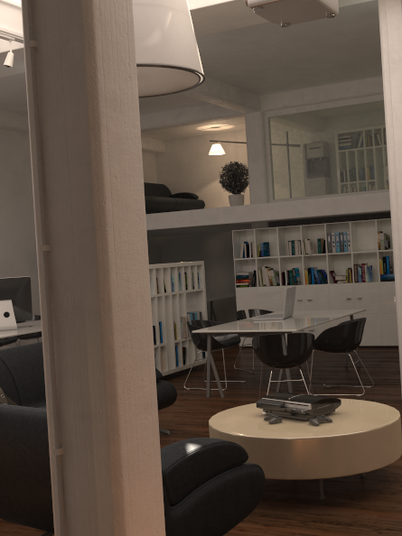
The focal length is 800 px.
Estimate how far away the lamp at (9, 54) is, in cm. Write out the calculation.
Edges: (9, 40), (8, 67)
Actual size ≈ 35.6 cm
Apparent size = √((9 - 8)² + (67 - 40)²) = 27 px
Distance = focal length × actual size / apparent size = 800 × 35.6 / 27 = 1054.8 cm
